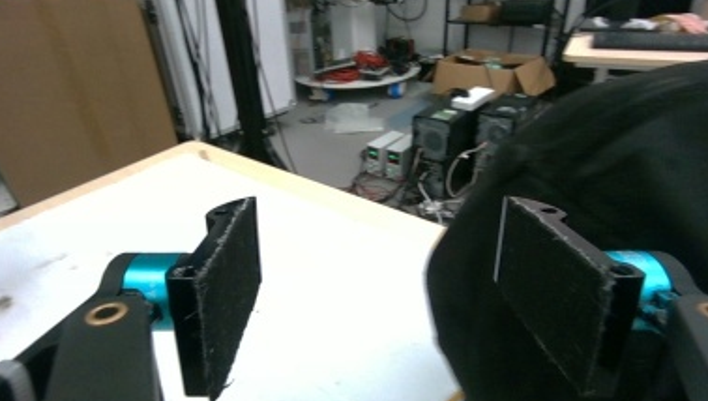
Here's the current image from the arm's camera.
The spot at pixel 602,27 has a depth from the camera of 1.42 m.
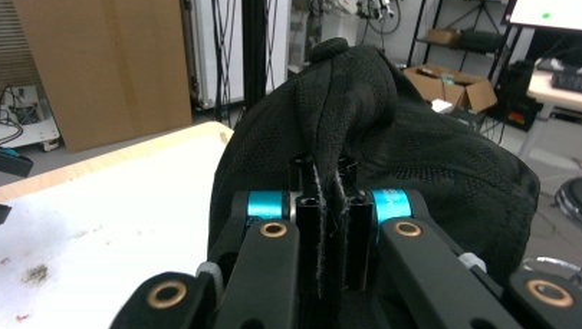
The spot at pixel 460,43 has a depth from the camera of 2.66 m.
